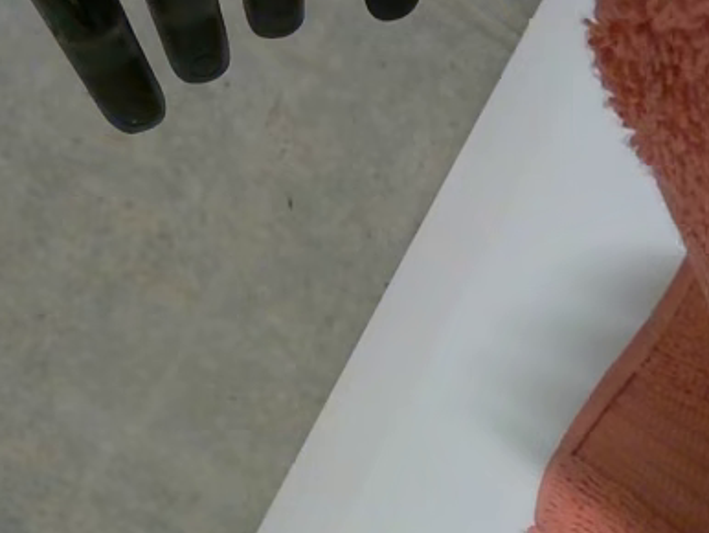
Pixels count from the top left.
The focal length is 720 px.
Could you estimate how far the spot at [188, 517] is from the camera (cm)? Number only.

57.4

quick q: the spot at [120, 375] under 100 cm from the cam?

Yes.

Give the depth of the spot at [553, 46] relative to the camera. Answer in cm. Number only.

49.8

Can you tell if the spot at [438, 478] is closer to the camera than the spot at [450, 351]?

Yes.

